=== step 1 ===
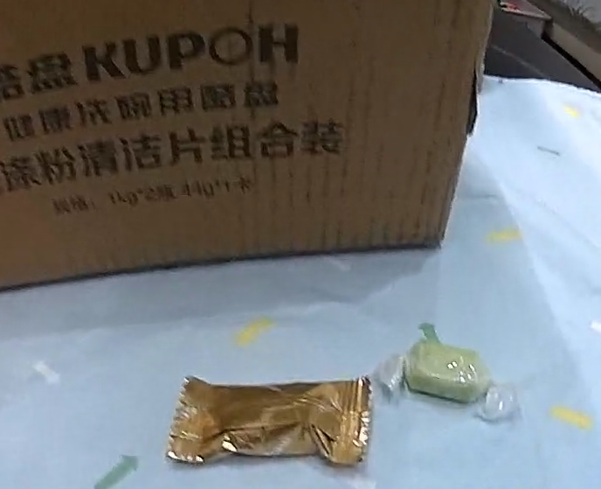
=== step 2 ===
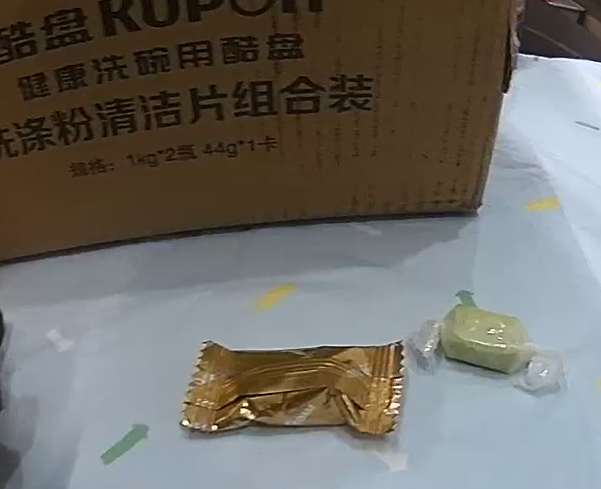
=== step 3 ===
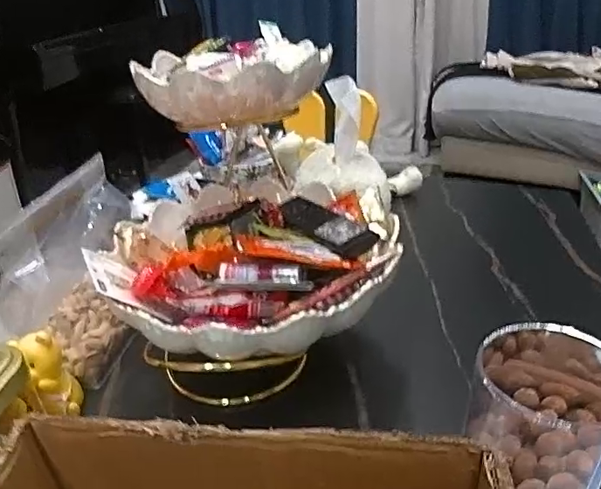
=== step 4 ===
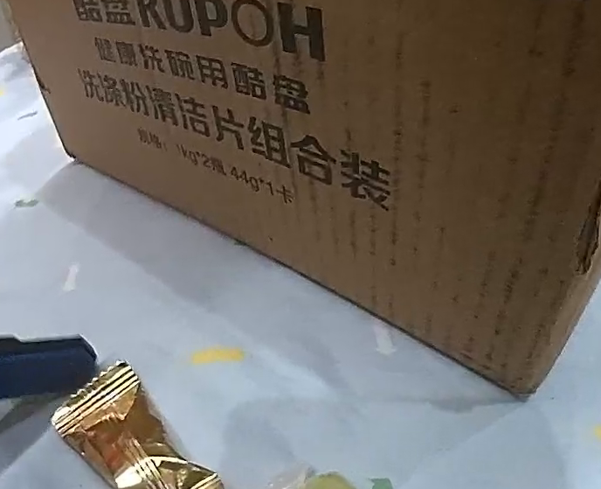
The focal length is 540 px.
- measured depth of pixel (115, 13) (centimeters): 14.7
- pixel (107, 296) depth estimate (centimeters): 18.3
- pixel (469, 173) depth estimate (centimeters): 10.2
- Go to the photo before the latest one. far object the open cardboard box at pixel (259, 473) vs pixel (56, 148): pixel (56, 148)
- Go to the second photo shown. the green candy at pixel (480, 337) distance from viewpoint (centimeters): 14.7
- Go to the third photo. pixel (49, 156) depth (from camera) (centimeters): 170.7
